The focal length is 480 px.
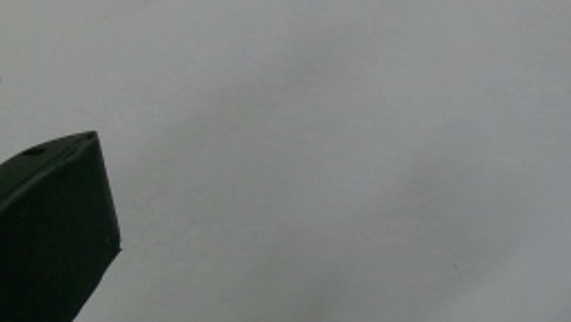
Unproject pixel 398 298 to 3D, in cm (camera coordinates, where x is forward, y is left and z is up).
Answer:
(15.3, -3.7, -4.5)

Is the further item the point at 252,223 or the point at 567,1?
the point at 567,1

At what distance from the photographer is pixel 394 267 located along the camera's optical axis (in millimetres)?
158

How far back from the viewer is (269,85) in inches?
7.72

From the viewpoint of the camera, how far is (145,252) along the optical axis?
170 millimetres

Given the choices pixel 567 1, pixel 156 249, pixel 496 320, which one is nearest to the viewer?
pixel 496 320

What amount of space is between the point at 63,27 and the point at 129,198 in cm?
8.9

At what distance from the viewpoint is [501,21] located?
0.199 meters

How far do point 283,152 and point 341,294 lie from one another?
0.057 m

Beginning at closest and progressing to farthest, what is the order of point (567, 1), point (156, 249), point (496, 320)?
point (496, 320) < point (156, 249) < point (567, 1)

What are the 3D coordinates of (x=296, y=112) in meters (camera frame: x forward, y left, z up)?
(0.189, -0.005, 0.019)

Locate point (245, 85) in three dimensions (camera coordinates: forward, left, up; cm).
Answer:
(19.7, 1.5, 3.0)

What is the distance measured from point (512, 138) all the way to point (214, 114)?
114 millimetres

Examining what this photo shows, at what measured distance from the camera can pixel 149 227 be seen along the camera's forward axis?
17.4 cm

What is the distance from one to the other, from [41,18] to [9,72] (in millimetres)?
29

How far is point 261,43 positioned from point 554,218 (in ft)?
0.435

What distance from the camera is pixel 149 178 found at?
18.3 cm

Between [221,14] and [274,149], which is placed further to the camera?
[221,14]

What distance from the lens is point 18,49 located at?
0.706ft

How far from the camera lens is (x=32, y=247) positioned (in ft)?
0.228

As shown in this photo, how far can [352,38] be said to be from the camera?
0.203 m

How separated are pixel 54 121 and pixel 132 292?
7.8 centimetres

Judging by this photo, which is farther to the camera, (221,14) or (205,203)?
(221,14)
